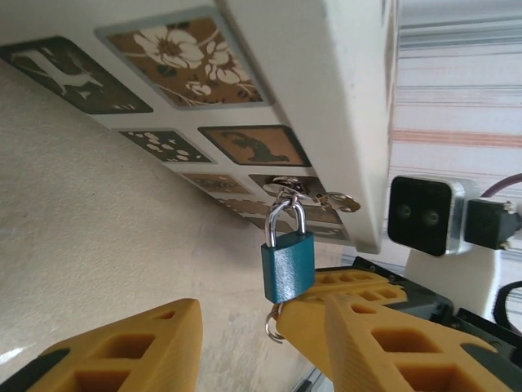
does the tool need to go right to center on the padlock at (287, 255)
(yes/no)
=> Yes.
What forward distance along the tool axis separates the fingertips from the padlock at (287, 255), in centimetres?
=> Approximately 3.4 centimetres.
